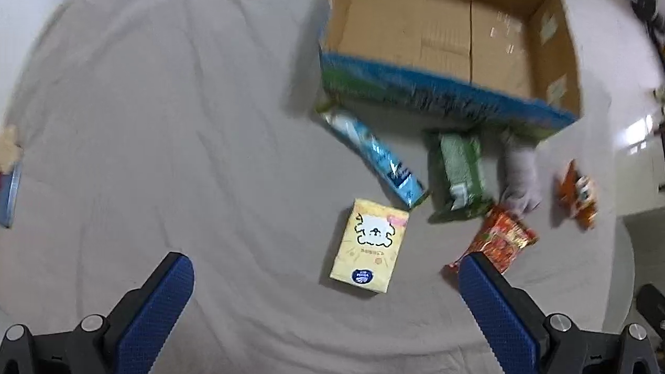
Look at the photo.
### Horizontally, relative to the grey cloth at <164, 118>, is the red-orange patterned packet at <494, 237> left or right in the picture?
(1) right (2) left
(1) right

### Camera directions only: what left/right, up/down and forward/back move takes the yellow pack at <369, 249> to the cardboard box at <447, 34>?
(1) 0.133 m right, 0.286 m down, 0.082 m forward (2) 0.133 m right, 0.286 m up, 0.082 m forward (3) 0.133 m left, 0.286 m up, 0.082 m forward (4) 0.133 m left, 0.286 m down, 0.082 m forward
(2) 0.133 m right, 0.286 m up, 0.082 m forward

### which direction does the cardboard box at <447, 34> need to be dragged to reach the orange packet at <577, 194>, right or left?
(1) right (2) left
(1) right

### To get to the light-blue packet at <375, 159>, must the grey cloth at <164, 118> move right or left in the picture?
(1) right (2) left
(1) right

